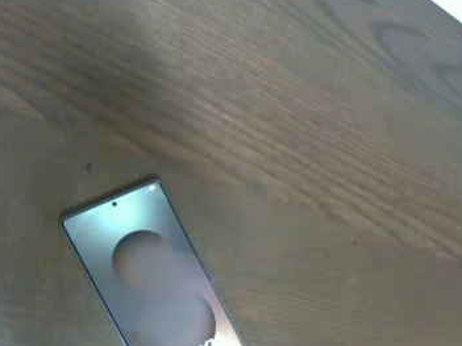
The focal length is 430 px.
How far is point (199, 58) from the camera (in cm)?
37.1
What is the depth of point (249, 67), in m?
0.397
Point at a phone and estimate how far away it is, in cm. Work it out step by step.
Location: (152, 283)
Opposite edges: (112, 323), (205, 274)
Size in the image = √((205 − 112)² + (323 − 274)²) = 105 px
Real size ≈ 7.4 cm
Distance = focal length × real size / size in the image = 430 × 7.4 / 105 = 30.3 cm
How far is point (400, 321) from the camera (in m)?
0.441
